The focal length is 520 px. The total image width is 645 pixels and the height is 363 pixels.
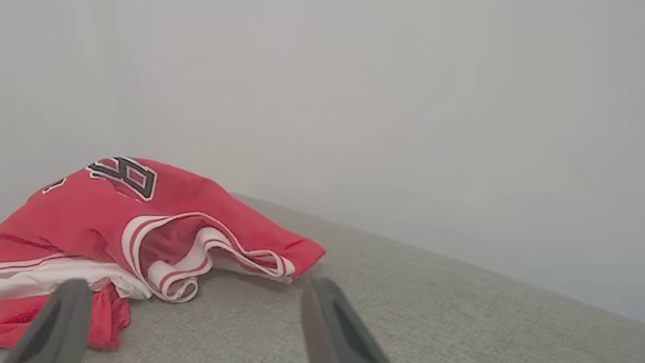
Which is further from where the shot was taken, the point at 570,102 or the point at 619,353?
the point at 570,102

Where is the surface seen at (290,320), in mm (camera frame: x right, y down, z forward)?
(-21, 94, 356)

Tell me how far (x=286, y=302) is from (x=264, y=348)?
54 millimetres

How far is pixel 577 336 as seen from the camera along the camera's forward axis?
0.373m

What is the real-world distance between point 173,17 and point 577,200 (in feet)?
1.815

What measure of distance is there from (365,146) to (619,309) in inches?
11.42

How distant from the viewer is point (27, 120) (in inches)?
34.66

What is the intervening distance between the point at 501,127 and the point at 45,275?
44.7cm

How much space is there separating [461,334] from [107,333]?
0.737ft

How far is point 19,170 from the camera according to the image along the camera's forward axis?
0.889 metres

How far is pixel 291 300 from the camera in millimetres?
378

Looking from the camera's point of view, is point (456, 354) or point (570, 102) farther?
point (570, 102)

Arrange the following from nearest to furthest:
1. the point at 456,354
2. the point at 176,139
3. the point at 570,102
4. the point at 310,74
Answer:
the point at 456,354
the point at 570,102
the point at 310,74
the point at 176,139

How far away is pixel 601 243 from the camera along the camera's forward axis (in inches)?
21.93

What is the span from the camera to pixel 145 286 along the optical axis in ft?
1.185

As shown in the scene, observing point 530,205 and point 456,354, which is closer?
point 456,354

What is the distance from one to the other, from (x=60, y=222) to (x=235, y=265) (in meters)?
0.137

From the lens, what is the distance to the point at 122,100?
87.9 cm

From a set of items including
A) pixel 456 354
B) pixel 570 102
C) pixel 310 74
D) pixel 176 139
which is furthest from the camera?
pixel 176 139

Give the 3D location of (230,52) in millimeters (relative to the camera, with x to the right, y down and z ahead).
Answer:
(-125, -178, 716)

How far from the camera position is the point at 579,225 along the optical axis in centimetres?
56.2

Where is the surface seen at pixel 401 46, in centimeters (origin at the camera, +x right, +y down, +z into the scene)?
(7.8, -14.1, 59.5)

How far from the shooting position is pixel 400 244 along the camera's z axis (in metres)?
0.486
